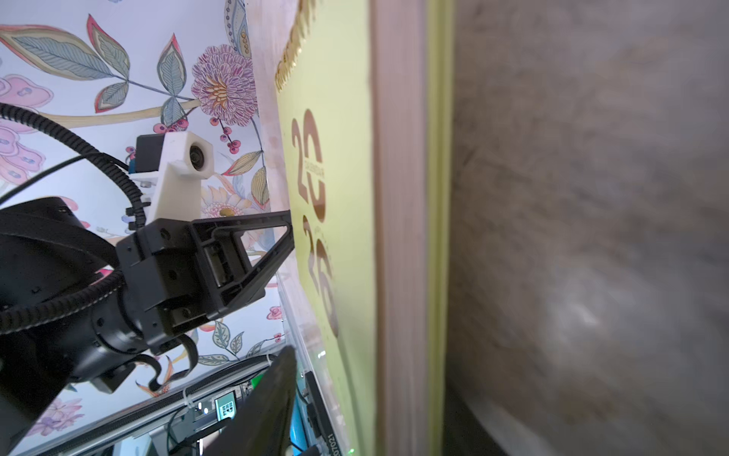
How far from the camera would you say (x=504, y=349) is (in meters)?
0.058

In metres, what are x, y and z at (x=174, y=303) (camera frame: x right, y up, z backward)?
(-0.111, -0.048, -0.156)

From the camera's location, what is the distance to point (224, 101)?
13.25 inches

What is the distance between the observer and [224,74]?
32.2cm

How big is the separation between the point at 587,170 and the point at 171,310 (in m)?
0.192

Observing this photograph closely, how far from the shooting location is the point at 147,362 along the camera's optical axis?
18.5 centimetres

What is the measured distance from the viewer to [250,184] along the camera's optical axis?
0.406m

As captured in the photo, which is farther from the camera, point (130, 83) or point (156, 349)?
point (130, 83)

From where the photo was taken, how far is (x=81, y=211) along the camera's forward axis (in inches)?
12.92

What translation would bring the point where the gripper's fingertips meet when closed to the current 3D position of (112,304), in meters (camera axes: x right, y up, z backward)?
(-0.151, 0.001, -0.062)

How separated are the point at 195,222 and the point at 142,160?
64mm

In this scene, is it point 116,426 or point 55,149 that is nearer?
point 55,149

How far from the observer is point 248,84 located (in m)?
0.338

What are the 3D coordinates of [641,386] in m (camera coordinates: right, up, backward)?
(0.043, -0.023, -0.038)

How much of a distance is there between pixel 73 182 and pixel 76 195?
0.016 metres

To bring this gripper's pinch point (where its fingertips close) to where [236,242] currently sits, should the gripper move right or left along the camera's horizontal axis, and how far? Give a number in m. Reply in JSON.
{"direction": "left", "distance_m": 0.089}

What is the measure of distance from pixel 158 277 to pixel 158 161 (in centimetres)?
8.6

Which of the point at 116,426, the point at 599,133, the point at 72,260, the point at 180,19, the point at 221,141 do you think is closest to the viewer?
the point at 599,133

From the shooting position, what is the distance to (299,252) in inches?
7.10

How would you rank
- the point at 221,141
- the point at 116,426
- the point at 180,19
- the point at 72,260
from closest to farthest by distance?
1. the point at 72,260
2. the point at 180,19
3. the point at 221,141
4. the point at 116,426

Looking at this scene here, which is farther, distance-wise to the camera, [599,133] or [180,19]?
[180,19]

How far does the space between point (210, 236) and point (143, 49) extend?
9.88 inches

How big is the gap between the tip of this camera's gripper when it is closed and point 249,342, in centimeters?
59.3

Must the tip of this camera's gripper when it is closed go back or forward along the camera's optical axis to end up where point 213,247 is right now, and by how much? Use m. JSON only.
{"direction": "forward", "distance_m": 0.082}

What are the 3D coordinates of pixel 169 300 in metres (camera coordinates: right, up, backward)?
(-0.112, -0.046, -0.153)

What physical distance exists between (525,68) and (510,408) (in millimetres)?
68

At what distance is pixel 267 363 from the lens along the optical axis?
81 millimetres
